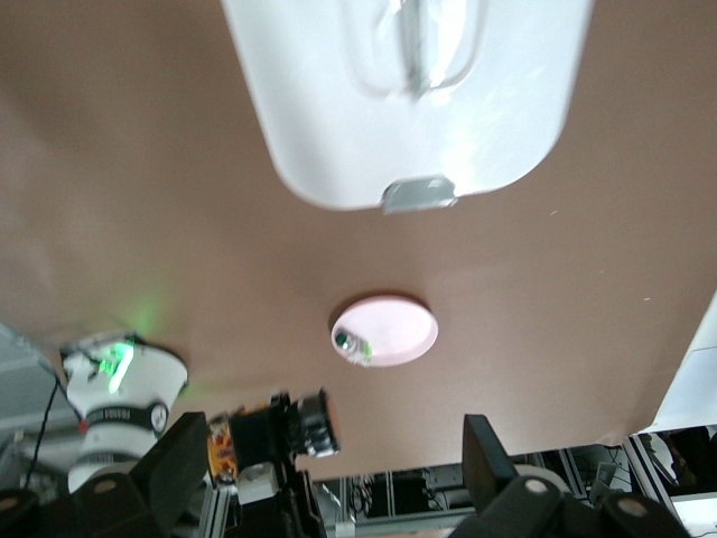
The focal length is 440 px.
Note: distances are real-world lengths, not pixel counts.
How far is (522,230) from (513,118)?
311 millimetres

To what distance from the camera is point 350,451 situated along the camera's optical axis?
114.1 centimetres

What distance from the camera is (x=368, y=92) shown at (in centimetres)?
31.8

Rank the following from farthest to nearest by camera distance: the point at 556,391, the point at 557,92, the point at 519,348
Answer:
the point at 556,391 > the point at 519,348 > the point at 557,92

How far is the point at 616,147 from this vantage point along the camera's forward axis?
531mm

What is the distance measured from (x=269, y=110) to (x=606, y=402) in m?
1.026

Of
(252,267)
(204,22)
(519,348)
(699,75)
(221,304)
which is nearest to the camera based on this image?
(204,22)

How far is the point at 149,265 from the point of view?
640 mm

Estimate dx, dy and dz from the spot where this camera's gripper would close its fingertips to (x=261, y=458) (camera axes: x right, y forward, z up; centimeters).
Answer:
(-3.0, 0.8, -1.1)

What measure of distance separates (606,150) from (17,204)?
75.0 centimetres

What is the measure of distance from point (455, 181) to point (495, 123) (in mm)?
57

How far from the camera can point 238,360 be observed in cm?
82.4

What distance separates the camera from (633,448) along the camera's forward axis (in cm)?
110.3

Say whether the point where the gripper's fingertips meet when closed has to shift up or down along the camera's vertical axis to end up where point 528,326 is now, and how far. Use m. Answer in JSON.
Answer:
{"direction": "down", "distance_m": 0.034}

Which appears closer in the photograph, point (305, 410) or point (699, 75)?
point (305, 410)

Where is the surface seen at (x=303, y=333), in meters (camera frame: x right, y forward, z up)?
(-0.105, 0.772, -0.106)

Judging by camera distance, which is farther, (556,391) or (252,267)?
(556,391)

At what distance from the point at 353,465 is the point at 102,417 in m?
0.709

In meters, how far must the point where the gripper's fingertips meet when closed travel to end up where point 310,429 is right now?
0.024

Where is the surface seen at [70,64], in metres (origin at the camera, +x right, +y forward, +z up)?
(-0.298, 0.438, 0.213)

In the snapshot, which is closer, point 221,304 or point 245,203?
point 245,203

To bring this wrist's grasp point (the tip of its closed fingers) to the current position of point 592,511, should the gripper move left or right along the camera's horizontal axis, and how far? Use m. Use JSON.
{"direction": "right", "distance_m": 0.066}

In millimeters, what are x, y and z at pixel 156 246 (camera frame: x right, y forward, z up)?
(-292, 614, 39)

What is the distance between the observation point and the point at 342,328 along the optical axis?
75.2cm

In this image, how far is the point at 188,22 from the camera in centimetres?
41.7

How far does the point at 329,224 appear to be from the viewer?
0.600m

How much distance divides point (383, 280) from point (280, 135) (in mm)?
376
